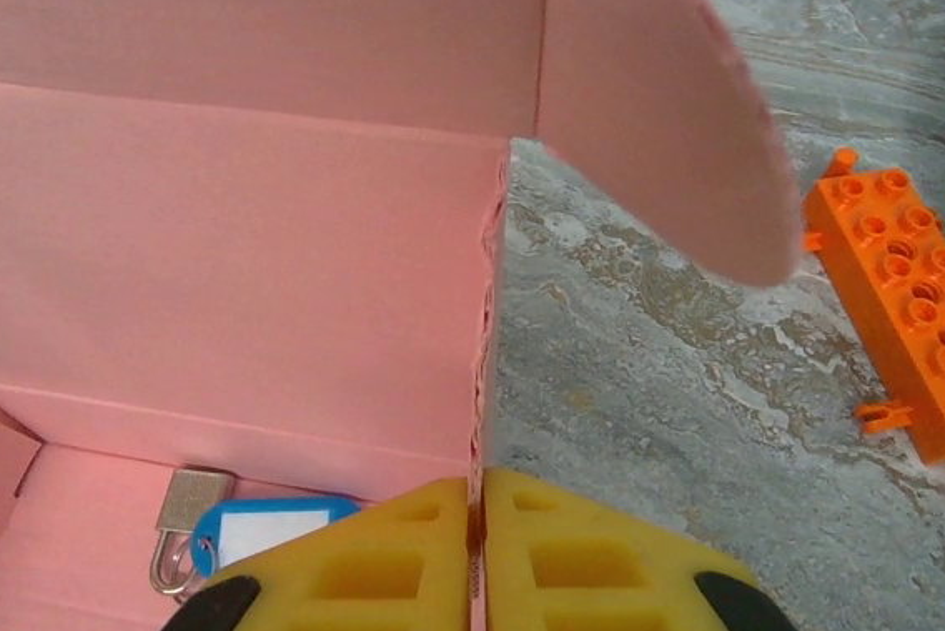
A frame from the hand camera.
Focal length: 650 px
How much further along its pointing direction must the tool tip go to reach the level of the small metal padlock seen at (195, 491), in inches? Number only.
2.7
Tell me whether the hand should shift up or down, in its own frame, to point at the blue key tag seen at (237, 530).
down
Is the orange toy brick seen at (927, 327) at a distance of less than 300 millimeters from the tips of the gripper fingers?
yep
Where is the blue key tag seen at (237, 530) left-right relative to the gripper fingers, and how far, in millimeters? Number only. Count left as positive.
63
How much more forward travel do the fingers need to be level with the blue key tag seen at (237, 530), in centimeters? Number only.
5.7
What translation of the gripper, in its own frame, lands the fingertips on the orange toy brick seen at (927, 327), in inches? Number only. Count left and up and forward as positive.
[-5.4, -1.1, 3.8]
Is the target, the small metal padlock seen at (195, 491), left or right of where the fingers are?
left
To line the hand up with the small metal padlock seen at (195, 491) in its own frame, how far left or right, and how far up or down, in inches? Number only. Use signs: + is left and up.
[3.1, -2.6]
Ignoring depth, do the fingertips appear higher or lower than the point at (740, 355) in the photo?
lower
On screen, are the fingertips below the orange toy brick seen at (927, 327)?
yep
